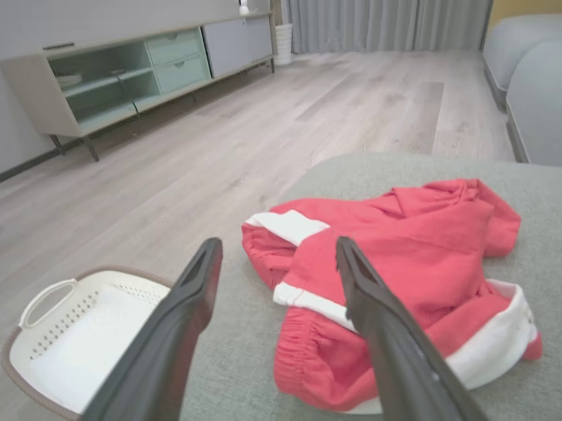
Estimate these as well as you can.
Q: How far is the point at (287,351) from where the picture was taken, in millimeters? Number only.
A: 145
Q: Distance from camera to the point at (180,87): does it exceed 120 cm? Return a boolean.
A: true
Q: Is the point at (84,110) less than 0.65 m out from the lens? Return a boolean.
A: false
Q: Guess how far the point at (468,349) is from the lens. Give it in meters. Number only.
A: 0.138
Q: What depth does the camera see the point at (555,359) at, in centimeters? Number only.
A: 14.8
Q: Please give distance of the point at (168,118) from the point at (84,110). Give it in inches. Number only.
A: 20.7
